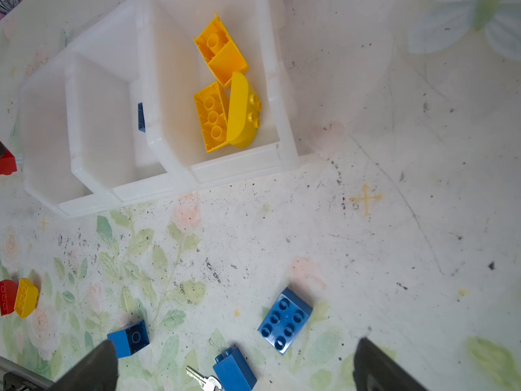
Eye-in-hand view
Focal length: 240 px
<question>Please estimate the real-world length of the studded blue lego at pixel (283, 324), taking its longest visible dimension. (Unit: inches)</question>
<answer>approximately 2.0 in</answer>
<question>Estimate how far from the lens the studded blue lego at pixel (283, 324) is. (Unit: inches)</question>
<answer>approximately 9.1 in</answer>
